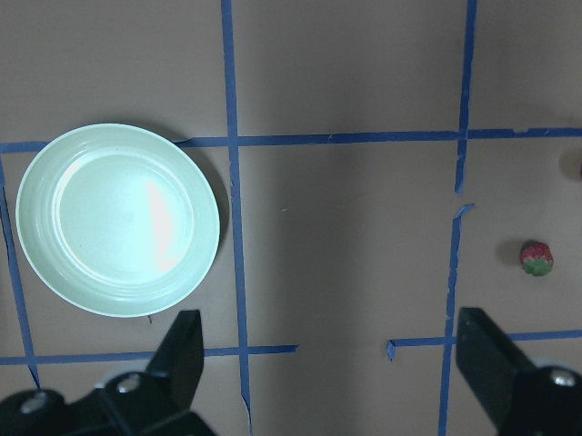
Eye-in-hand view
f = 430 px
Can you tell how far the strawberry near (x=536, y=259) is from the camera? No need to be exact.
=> about 45 cm
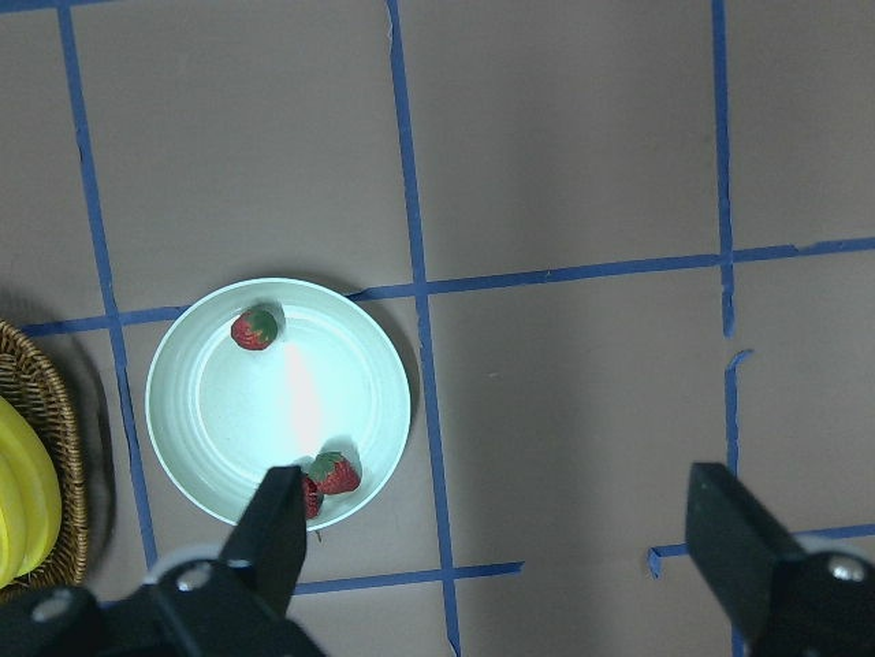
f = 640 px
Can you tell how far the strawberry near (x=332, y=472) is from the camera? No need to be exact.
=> about 48 cm
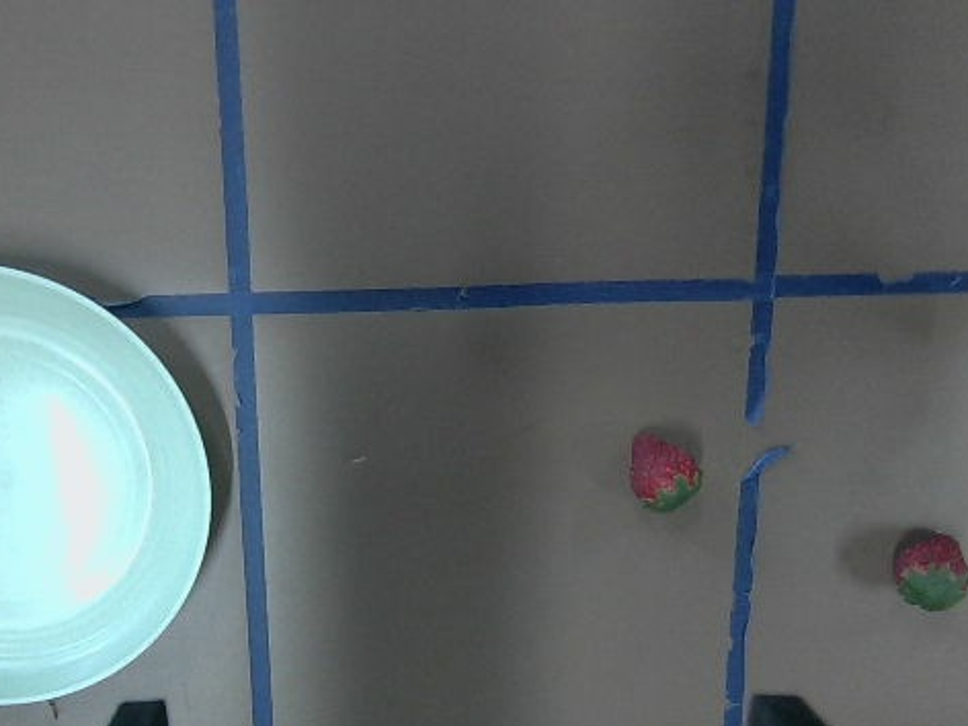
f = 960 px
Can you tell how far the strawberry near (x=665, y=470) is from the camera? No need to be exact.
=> about 43 cm
